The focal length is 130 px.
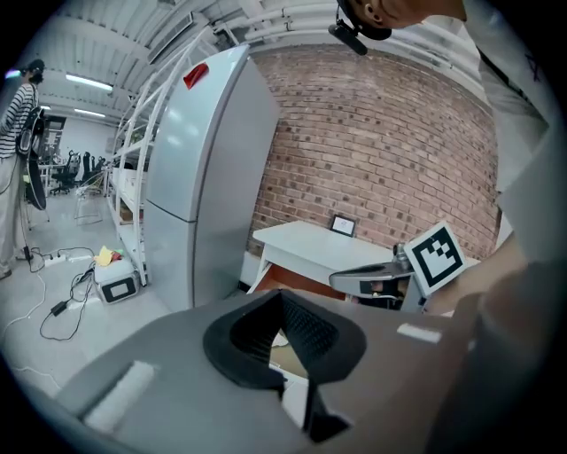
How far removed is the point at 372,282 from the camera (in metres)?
0.158

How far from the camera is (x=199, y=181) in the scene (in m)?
0.461

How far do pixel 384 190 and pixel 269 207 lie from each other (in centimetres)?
81.0

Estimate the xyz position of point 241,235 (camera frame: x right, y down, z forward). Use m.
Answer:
(-0.271, 0.081, 0.909)

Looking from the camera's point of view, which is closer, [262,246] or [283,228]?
[283,228]

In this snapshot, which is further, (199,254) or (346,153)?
(346,153)

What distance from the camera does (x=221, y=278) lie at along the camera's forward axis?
0.812 metres

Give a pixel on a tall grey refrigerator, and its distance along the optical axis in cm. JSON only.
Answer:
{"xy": [203, 168], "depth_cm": 45.8}

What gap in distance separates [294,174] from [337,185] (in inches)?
12.20

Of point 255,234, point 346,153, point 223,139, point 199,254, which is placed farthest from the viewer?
point 346,153

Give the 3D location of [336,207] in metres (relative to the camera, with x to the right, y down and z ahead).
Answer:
(0.371, -0.112, 0.839)

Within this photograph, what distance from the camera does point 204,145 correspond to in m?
0.411

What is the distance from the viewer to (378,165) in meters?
0.713

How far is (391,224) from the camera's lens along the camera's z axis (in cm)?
72.3

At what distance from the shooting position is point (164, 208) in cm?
50.8

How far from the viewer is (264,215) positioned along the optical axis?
1.020 metres

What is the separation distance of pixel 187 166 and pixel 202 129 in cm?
15.0

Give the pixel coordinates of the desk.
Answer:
[310, 244]

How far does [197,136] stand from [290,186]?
2.155 feet
